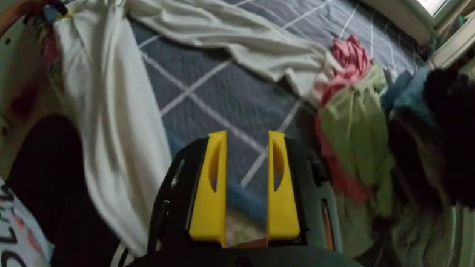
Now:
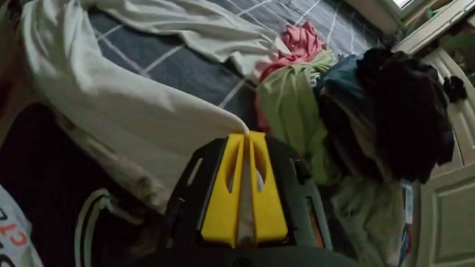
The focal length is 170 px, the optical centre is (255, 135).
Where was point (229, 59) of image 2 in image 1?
[284, 77]
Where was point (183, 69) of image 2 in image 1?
[234, 88]
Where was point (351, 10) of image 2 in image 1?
[385, 20]
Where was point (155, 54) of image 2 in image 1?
[200, 70]
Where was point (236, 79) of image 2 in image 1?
[292, 99]
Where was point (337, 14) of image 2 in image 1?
[372, 25]
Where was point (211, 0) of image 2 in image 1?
[253, 12]
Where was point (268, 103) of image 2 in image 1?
[335, 131]
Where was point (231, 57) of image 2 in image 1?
[285, 75]
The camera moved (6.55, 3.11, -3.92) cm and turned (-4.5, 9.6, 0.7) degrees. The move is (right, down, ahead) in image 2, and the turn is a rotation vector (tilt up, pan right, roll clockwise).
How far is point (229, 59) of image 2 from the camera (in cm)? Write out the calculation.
In image 1: (284, 77)
Lens distortion: too large to triangulate
Estimated depth ≈ 40.7 cm
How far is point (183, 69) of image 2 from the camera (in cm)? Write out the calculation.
In image 1: (234, 88)
Lens distortion: too large to triangulate
Estimated depth ≈ 34.3 cm
